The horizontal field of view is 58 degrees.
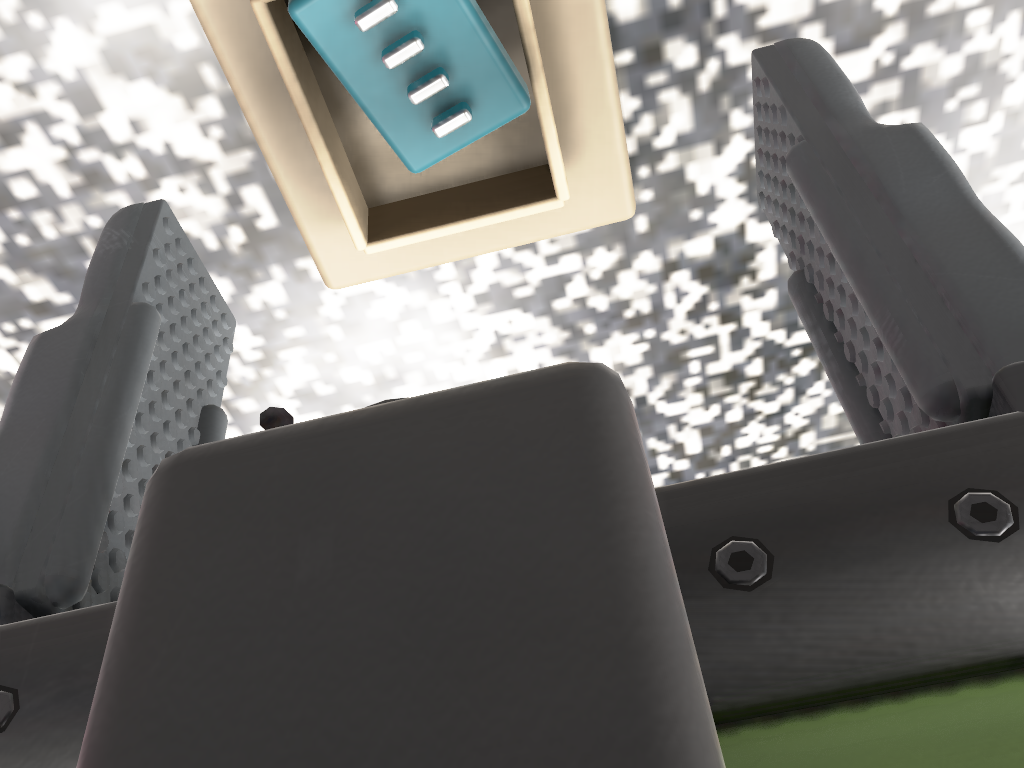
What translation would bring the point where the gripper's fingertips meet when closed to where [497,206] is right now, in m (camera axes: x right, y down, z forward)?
(0.004, -0.008, 0.048)

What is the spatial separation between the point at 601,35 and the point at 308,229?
80mm

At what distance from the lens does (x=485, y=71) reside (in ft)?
0.555

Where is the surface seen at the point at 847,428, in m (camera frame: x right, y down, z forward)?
(0.109, 0.014, 0.300)

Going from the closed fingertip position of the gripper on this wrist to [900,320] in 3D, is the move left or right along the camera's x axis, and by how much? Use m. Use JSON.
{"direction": "right", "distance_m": 0.048}

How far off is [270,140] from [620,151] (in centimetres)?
7.8

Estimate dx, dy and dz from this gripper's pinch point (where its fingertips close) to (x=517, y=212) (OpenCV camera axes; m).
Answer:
(0.008, -0.006, 0.047)

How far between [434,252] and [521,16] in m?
0.068

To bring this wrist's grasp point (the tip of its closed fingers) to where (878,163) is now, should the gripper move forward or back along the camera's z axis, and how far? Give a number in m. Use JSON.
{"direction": "back", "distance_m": 0.042}

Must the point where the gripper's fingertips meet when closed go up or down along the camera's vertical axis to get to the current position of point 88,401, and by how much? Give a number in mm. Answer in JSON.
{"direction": "down", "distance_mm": 34}

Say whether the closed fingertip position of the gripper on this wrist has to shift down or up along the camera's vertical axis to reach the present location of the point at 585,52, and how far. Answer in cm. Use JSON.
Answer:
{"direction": "up", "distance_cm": 3.8}

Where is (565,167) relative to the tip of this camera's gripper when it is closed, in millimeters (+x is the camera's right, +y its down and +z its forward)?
(19, -18, 57)

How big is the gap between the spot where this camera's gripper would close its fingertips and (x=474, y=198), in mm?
53

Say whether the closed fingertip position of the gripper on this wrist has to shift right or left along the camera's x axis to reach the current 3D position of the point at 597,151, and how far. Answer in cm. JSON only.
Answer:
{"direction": "right", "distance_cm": 2.6}

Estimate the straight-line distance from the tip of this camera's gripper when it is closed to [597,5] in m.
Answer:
0.061

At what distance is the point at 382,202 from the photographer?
21.4 cm

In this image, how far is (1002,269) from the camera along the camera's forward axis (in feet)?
0.317

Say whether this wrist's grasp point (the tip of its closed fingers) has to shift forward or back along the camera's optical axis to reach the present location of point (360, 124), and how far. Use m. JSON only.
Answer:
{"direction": "forward", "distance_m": 0.045}

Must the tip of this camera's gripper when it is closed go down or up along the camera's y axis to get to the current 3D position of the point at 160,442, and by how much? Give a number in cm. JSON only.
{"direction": "down", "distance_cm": 4.0}

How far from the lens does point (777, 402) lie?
28.8 centimetres
